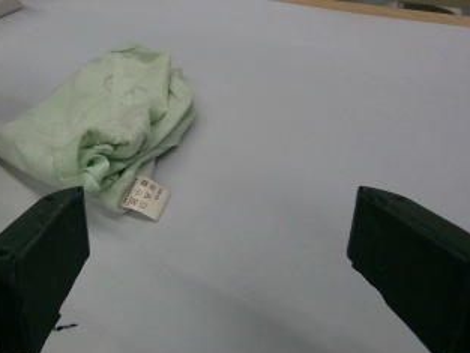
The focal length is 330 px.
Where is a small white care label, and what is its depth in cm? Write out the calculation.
Position in the image: (146, 199)
Opposite edges: (130, 190), (166, 205)
Apparent span = √((166 − 130)² + (205 − 190)²) = 39 px
Actual span ≈ 2.2 cm
Depth = focal length × actual span ÷ apparent span = 330 × 2.2 ÷ 39 = 18.6 cm
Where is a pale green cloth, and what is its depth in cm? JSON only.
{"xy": [86, 140], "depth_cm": 16.8}
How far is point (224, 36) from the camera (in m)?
0.316
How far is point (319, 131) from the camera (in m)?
0.207
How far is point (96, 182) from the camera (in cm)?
16.1
